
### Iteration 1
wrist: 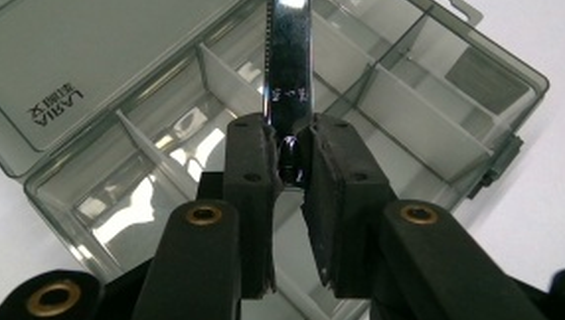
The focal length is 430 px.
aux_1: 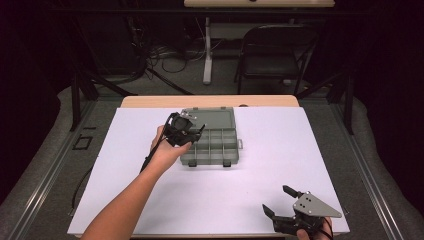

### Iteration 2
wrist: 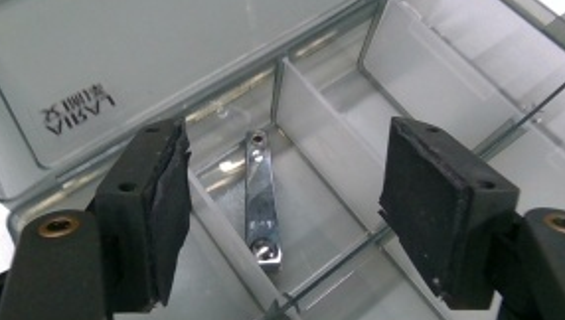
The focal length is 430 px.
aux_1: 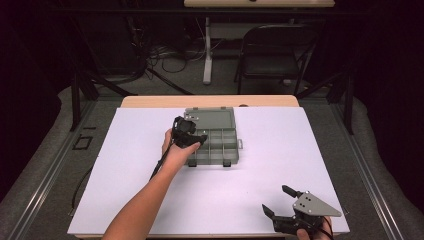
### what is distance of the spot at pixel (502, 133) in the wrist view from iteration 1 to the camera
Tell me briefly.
About 19.3 centimetres.

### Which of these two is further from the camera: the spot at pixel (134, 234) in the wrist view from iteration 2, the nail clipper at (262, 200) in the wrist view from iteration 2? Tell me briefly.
The nail clipper at (262, 200) in the wrist view from iteration 2, it's more distant.

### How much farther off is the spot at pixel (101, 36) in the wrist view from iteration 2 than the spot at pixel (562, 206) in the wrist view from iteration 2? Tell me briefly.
3.5 centimetres behind.

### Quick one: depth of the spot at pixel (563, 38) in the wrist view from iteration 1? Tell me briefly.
The spot at pixel (563, 38) in the wrist view from iteration 1 sits about 25.8 centimetres away.

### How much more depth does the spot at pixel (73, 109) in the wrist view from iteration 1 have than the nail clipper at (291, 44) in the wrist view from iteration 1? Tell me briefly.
Depth difference is 10.2 centimetres.

